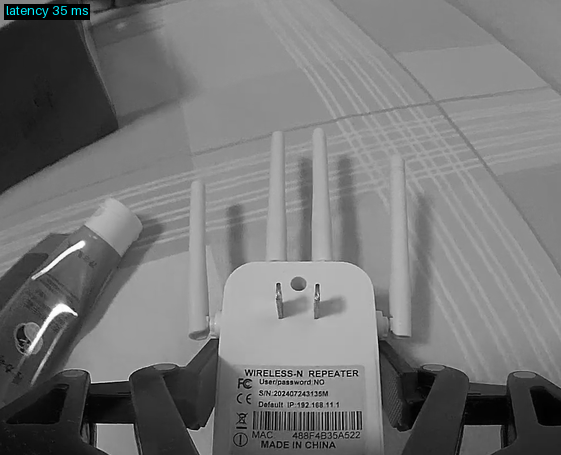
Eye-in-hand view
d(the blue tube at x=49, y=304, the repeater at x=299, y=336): 14.6 centimetres
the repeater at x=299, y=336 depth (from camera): 12.5 centimetres
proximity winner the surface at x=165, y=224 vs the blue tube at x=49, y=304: The blue tube at x=49, y=304
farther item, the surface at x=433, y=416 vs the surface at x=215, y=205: The surface at x=215, y=205
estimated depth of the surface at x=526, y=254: 19.7 centimetres
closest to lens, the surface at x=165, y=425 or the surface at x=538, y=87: The surface at x=165, y=425
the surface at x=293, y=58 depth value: 32.6 centimetres
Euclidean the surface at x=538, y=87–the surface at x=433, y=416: 31.7 centimetres
